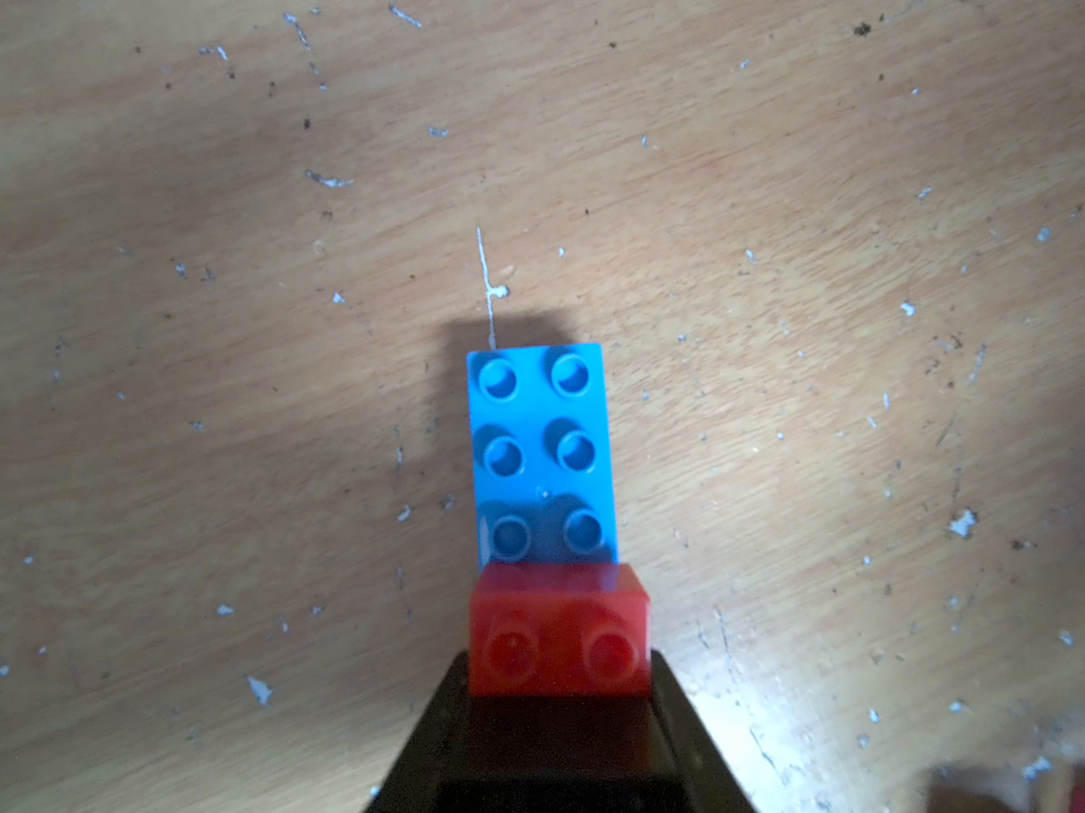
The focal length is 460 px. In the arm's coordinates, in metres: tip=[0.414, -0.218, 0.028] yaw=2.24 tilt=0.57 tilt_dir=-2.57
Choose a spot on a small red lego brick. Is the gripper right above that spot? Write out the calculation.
Small red lego brick: pixel (558, 619)
Where the gripper would land: (549, 671)
Gap right in the picture ≈ 0.000 m
Gap up in the picture ≈ 0.015 m
Picture right, in the arm's axes = (cos(yaw), sin(yaw)) = (cos(2.24), sin(2.24)) = (-0.620, 0.784)
Picture up, in the arm's axes = (-sin(yaw), cos(yaw)) = (-0.784, -0.620)
Move = gap right · picture right + gap up · picture up = 0.000 · (-0.620, 0.784) + 0.015 · (-0.784, -0.620) = (-0.012, -0.009) m
Target = tip + move = (0.414, -0.218) + (-0.012, -0.009) = (0.402, -0.227) m
Distance to move = √((-0.012)² + (-0.009)²) = 0.015 m
Lined up (within 0.02 m)? 0.015 < 0.02, so yes
